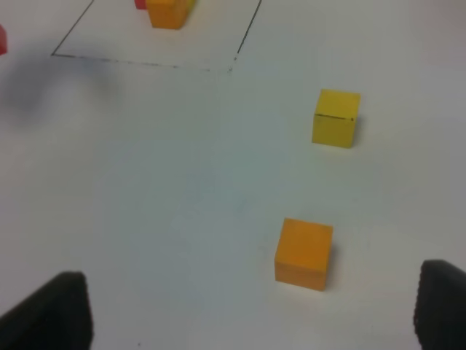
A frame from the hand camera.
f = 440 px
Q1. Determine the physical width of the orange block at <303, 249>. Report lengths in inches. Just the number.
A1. 1.6

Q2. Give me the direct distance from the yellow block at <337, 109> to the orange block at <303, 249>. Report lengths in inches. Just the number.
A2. 6.3

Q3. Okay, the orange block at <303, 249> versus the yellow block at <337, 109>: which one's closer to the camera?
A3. orange block

